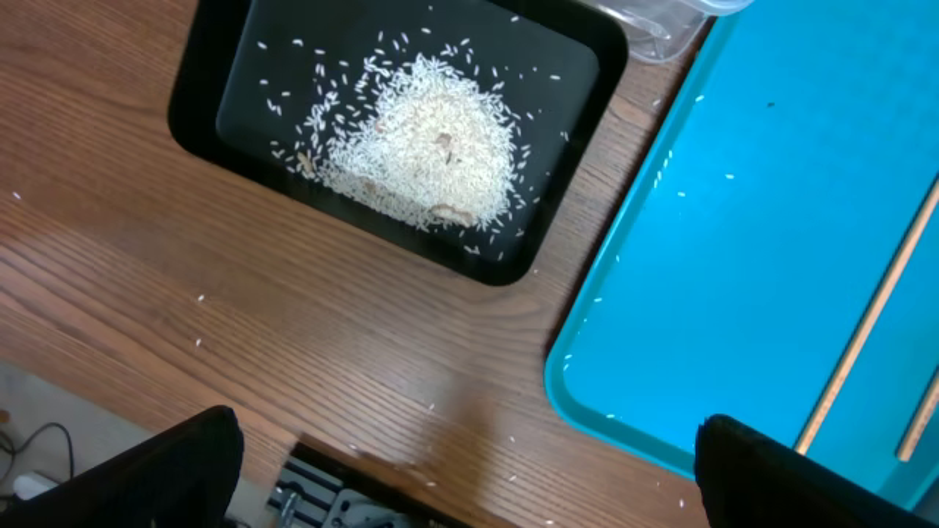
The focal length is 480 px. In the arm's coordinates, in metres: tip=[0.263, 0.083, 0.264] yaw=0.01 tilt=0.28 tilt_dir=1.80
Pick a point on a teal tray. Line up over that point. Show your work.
Teal tray: at (787, 173)
Where the gripper would land: (492, 248)
Error right in the picture ≈ 0.206 m
Error up in the picture ≈ 0.058 m
Picture right, in the arm's axes = (cos(yaw), sin(yaw)) = (cos(0.01), sin(0.01)) = (1.000, 0.010)
Picture up, in the arm's axes = (-sin(yaw), cos(yaw)) = (-0.010, 1.000)
Move = error right · picture right + error up · picture up = 0.206 · (1.000, 0.010) + 0.058 · (-0.010, 1.000) = (0.205, 0.060) m
New position = tip + move = (0.263, 0.083) + (0.205, 0.060) = (0.468, 0.143) m
Distance to move = √(0.205² + 0.060²) = 0.214 m
Lined up to begin with (within 0.02 m)? 0.214 ≥ 0.02, so no
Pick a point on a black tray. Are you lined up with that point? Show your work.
Black tray: at (562, 38)
Where the gripper would land: (492, 248)
Error right in the picture ≈ 0.044 m
Error up in the picture ≈ 0.146 m
Picture right, in the arm's axes = (cos(yaw), sin(yaw)) = (cos(0.01), sin(0.01)) = (1.000, 0.010)
Picture up, in the arm's axes = (-sin(yaw), cos(yaw)) = (-0.010, 1.000)
Move = error right · picture right + error up · picture up = 0.044 · (1.000, 0.010) + 0.146 · (-0.010, 1.000) = (0.043, 0.146) m
New position = tip + move = (0.263, 0.083) + (0.043, 0.146) = (0.306, 0.229) m
Distance to move = √(0.043² + 0.146²) = 0.152 m
Lined up (within 0.02 m)? 0.152 ≥ 0.02, so no
